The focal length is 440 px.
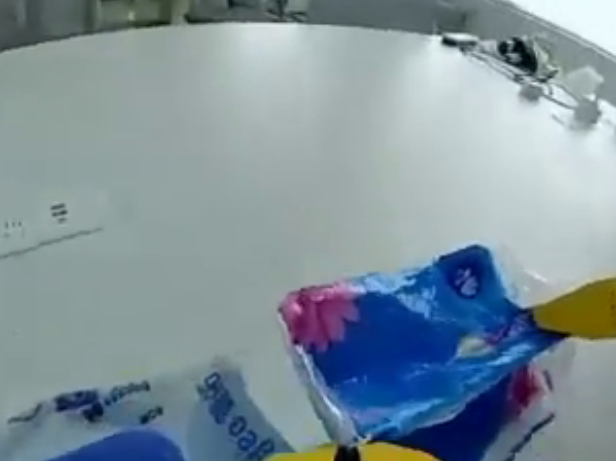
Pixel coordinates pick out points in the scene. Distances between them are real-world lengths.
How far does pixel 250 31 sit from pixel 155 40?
8.34 inches

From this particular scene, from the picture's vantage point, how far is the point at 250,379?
241mm

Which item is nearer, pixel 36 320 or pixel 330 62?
pixel 36 320

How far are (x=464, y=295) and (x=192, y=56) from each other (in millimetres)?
628

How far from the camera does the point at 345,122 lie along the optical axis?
54.1 cm

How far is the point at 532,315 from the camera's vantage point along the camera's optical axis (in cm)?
18.5

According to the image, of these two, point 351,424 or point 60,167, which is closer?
point 351,424

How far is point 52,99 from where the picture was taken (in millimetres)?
481

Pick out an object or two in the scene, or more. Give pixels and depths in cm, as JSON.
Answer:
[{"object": "white table", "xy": [293, 153], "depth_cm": 45.3}]

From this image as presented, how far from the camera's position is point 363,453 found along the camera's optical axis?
0.10 meters

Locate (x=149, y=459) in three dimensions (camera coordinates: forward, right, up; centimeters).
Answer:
(17.8, -7.9, -10.8)

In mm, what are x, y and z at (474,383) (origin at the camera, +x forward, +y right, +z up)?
(146, 61, -57)

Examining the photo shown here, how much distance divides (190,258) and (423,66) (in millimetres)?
750

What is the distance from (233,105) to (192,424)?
0.41m

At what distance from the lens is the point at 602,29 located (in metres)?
1.57

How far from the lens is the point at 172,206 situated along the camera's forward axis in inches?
13.84

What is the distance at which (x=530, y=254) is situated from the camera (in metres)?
0.39

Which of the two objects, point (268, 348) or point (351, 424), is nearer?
point (351, 424)
